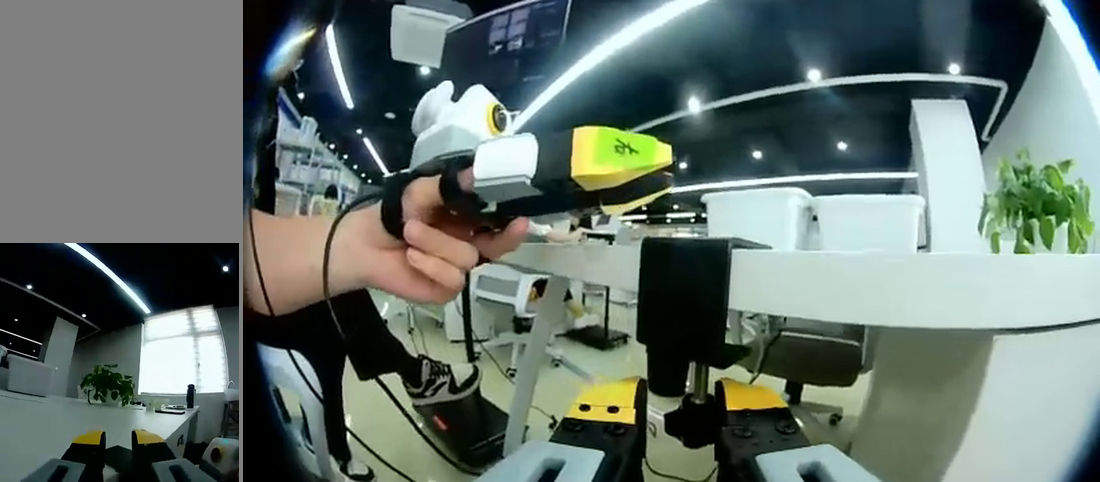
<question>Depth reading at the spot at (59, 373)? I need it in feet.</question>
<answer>9.6</answer>
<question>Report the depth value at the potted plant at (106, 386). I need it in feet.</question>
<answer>3.0</answer>
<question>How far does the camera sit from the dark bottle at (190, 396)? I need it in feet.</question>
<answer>3.3</answer>
